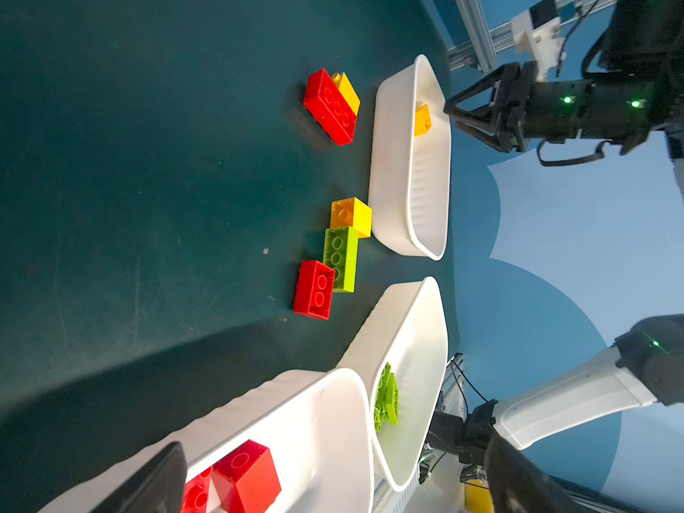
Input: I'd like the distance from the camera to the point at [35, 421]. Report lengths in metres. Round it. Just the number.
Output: 0.13
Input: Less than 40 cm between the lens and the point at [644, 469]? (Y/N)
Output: N.
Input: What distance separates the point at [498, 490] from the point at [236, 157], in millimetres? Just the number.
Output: 241
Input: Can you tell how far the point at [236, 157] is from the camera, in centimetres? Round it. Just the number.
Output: 24
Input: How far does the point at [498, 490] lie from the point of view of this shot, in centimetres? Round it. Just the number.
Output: 8
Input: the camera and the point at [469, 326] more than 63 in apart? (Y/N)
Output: N.
